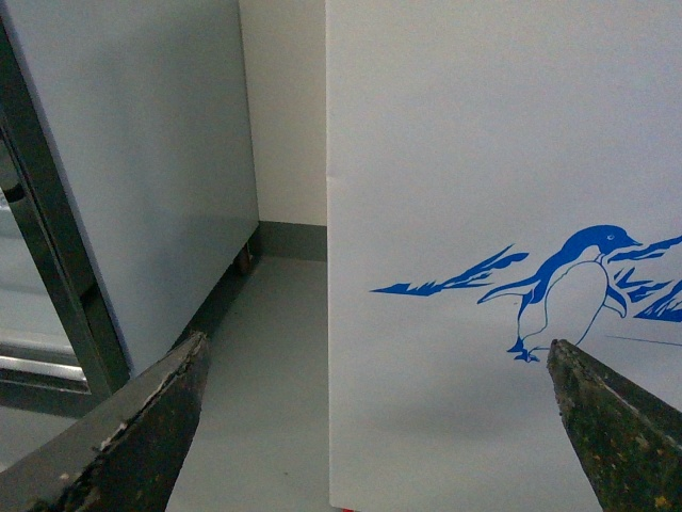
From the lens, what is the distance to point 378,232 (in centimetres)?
32.3

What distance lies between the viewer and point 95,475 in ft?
0.198

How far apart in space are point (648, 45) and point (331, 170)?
7.77 inches

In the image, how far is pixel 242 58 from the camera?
86.1 cm

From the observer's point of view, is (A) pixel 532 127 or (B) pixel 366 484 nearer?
(A) pixel 532 127

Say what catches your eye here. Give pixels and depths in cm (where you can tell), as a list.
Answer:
- tall grey upright cooler (129, 180)
- penguin decal (569, 294): 32.7 cm

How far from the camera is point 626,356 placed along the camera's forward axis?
1.152 ft

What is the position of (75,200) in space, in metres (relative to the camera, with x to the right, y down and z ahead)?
(-0.298, -0.070, 0.474)

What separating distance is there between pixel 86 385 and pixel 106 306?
0.162 metres

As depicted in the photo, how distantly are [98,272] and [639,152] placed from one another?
22.05 inches

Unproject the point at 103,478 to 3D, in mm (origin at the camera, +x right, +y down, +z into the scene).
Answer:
(-35, 32, 62)

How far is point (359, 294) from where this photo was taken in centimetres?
35.8

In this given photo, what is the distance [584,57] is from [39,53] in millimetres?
470

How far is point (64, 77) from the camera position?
17.29 inches

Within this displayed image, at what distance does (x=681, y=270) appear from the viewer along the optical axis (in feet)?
0.986

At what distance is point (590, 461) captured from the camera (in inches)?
3.35

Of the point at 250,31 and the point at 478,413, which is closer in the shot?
the point at 478,413

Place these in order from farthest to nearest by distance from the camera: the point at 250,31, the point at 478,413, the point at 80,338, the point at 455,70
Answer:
1. the point at 250,31
2. the point at 80,338
3. the point at 478,413
4. the point at 455,70
